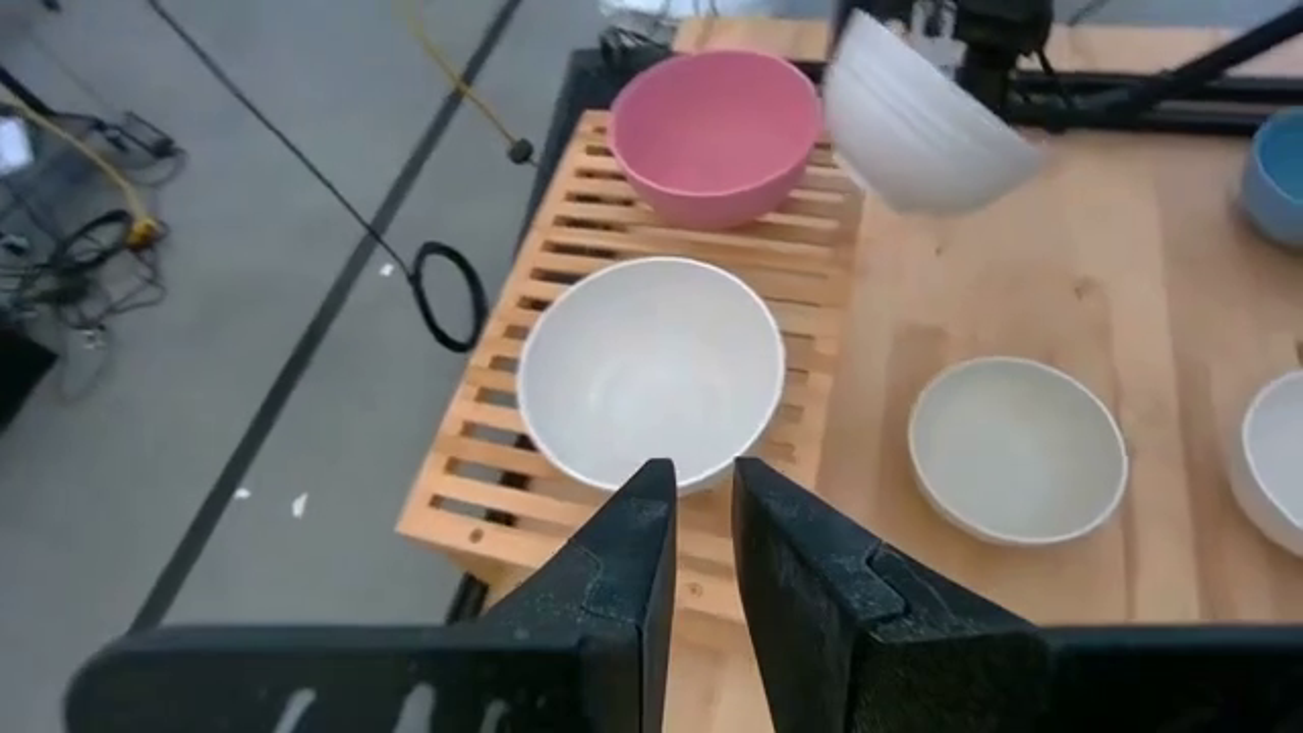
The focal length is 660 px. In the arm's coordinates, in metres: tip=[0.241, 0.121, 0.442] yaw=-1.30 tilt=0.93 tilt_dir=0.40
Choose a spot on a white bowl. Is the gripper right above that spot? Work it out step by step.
White bowl: pixel (648, 375)
Spot straight below the gripper: (776, 725)
Offset right in the picture: about -0.060 m
Offset up in the picture: about 0.182 m
Picture right, in the arm's axes = (cos(yaw), sin(yaw)) = (cos(-1.30), sin(-1.30)) = (0.267, -0.964)
Picture up, in the arm's axes = (-sin(yaw), cos(yaw)) = (0.964, 0.267)
Move = offset right * picture right + offset up * picture up = -0.060 * (0.267, -0.964) + 0.182 * (0.964, 0.267) = (0.159, 0.106) m
New position = tip + move = (0.241, 0.121) + (0.159, 0.106) = (0.400, 0.227) m
Length of the move = sqrt(0.159^2 + 0.106^2) = 0.191 m
Lined up (within 0.02 m)? 0.191 >= 0.02, so no
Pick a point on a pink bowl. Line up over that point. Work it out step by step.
Pink bowl: pixel (717, 121)
Spot straight below the gripper: (776, 725)
Offset right in the picture: about -0.003 m
Offset up in the picture: about 0.388 m
Picture right, in the arm's axes = (cos(yaw), sin(yaw)) = (cos(-1.30), sin(-1.30)) = (0.267, -0.964)
Picture up, in the arm's axes = (-sin(yaw), cos(yaw)) = (0.964, 0.267)
Move = offset right * picture right + offset up * picture up = -0.003 * (0.267, -0.964) + 0.388 * (0.964, 0.267) = (0.373, 0.106) m
New position = tip + move = (0.241, 0.121) + (0.373, 0.106) = (0.614, 0.227) m
Length of the move = sqrt(0.373^2 + 0.106^2) = 0.388 m
Lined up before moving (within 0.02 m)? 0.388 >= 0.02, so no
